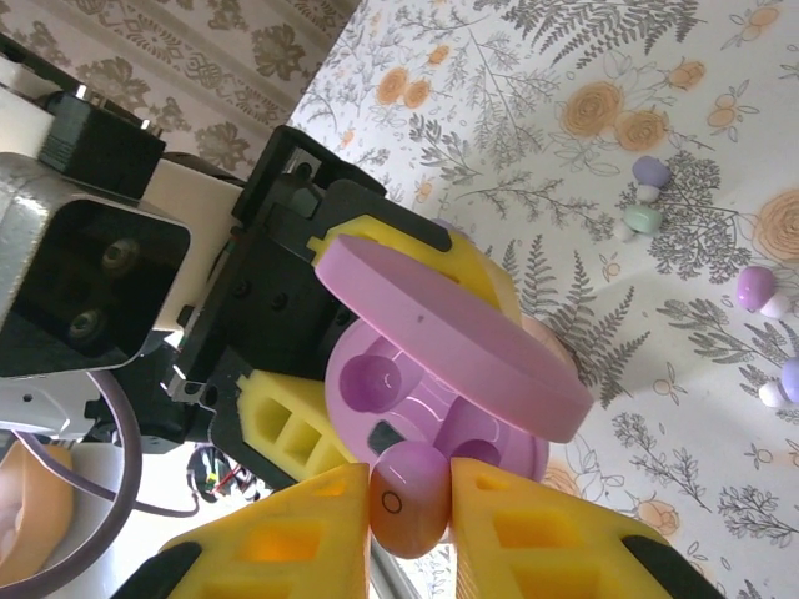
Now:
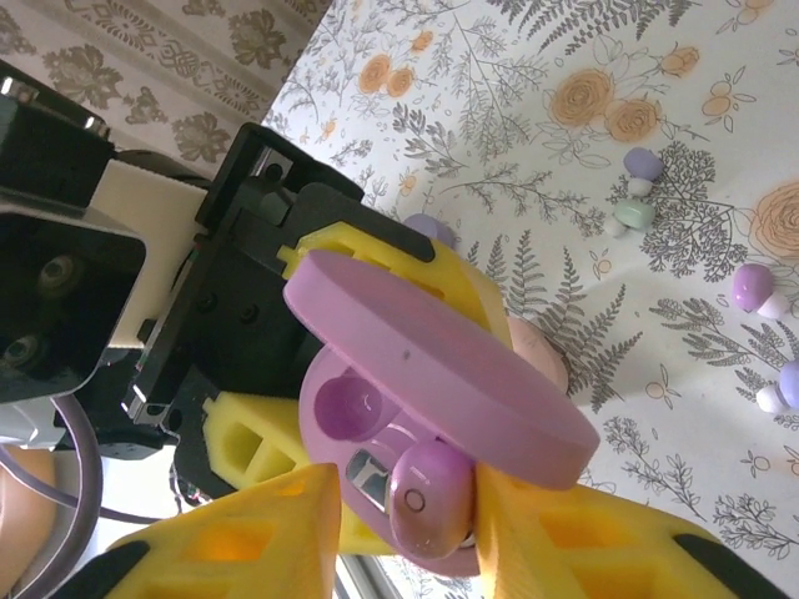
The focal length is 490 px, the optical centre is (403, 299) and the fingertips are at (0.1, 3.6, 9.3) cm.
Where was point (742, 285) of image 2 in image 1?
[745, 286]
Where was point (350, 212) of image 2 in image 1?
[374, 206]
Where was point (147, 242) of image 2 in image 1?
[192, 232]
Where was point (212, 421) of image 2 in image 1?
[246, 396]
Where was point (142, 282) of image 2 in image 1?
[186, 269]
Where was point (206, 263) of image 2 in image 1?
[242, 254]
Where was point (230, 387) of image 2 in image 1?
[262, 366]
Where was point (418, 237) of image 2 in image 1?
[437, 229]
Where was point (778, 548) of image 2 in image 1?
[780, 537]
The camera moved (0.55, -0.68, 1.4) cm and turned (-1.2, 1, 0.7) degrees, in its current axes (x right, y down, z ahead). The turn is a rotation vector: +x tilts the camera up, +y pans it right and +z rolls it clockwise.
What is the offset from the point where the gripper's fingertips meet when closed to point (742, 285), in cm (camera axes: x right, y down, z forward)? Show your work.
In image 1: (745, 286)
Lens distortion: small
Corrected for the turn = (745, 286) rotated by (1.2, -1, -0.7) degrees = (732, 272)
Parallax in y = 272 - 285 = -13 px
Pixels from centre = 272 - 299 = -27 px
Depth = (focal length · move down - pixels from centre · move ahead) / parallax = (490 · (-0.68) - (-27) · 1.4) / (-13) = (-333.2 - (-37.8)) / (-13) = -295.4 / (-13) = 22.7 cm
Right of the camera ≈ 16.0 cm
Down from the camera ≈ -0.7 cm
From the fingertips = (right, down, depth) - fingertips = (16.0, -0.7, 22.7) - (0.1, 3.6, 9.3) = (15.9, -4.3, 13.4) cm
Is that point where the fingertips would close? no
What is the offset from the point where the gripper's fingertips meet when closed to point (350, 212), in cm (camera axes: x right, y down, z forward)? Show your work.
In image 1: (374, 206)
Lens distortion: small
Corrected for the turn = (374, 206) rotated by (1.2, -1, -0.7) degrees = (364, 196)
Parallax in y = 196 - 212 = -16 px
Pixels from centre = 196 - 299 = -103 px
Depth = (focal length · move down - pixels from centre · move ahead) / parallax = (490 · (-0.68) - (-103) · 1.4) / (-16) = (-333.2 - (-144.2)) / (-16) = -189 / (-16) = 11.8 cm
Right of the camera = (x - centre x) · depth / focal length = (350 - 403) · 11.8 / 490 = -1.3 cm
Down from the camera = (y - centre y) · depth / focal length = (212 - 299) · 11.8 / 490 = -2.1 cm
From the fingertips = (right, down, depth) - fingertips = (-1.3, -2.1, 11.8) - (0.1, 3.6, 9.3) = (-1.4, -5.7, 2.5) cm
Is that point where the fingertips would close? no
